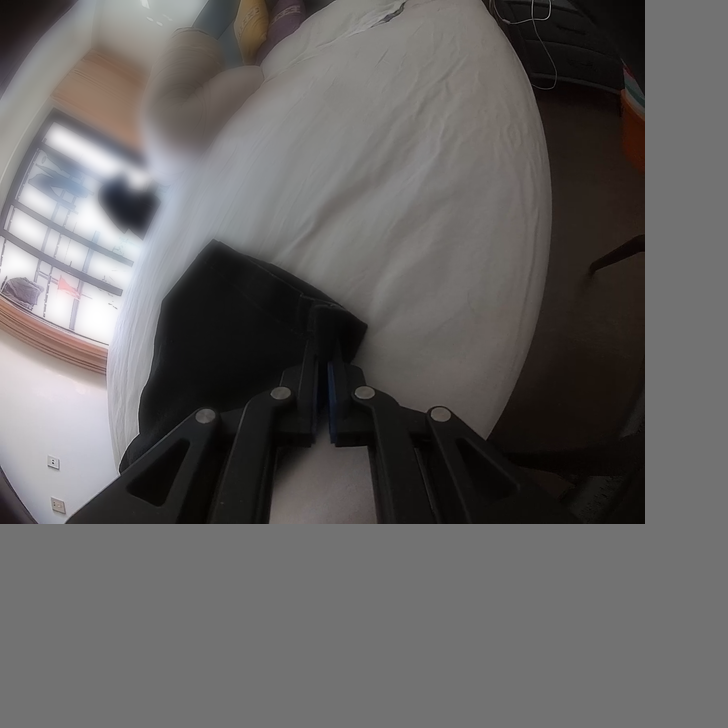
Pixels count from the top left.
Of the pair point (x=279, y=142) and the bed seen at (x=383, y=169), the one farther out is point (x=279, y=142).
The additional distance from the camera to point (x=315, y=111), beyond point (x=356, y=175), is 117 mm.
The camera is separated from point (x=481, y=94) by 149 mm.
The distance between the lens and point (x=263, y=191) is 299 mm.
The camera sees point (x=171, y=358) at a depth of 183 mm.
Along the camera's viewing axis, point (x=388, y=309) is 141 mm out.
